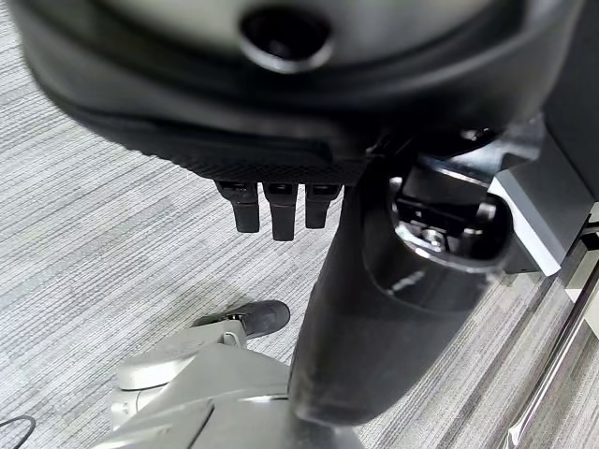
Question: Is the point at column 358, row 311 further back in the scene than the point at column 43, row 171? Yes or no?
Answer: No.

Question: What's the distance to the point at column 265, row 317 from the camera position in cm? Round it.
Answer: 58 cm.

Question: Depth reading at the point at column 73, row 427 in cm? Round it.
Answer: 49 cm.

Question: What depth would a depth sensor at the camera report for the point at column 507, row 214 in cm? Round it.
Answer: 7 cm.

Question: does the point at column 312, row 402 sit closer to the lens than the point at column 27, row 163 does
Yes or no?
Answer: Yes.

